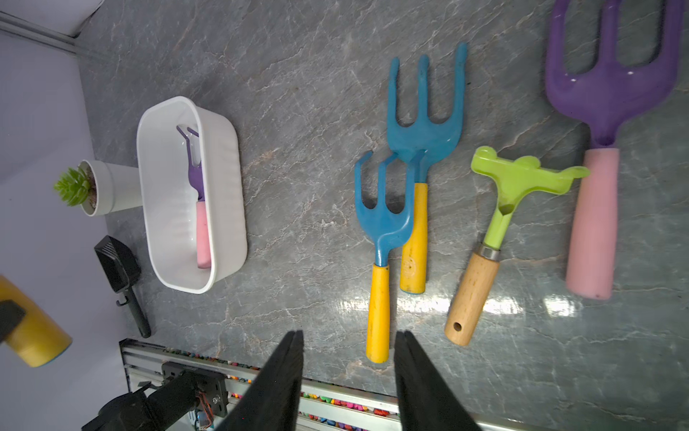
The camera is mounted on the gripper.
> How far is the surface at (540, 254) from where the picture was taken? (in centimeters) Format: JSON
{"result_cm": 20.7}
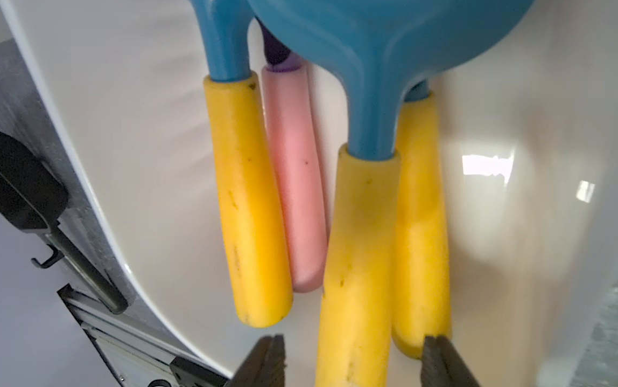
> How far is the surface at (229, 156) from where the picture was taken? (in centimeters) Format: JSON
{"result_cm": 12.3}
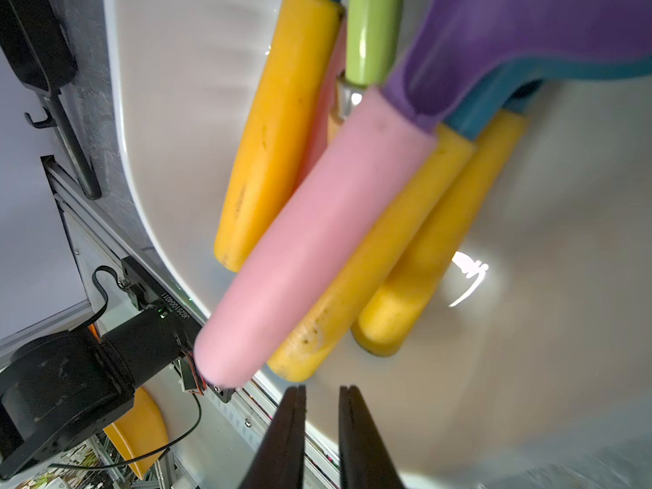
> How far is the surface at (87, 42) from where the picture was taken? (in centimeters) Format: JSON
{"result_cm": 22.7}
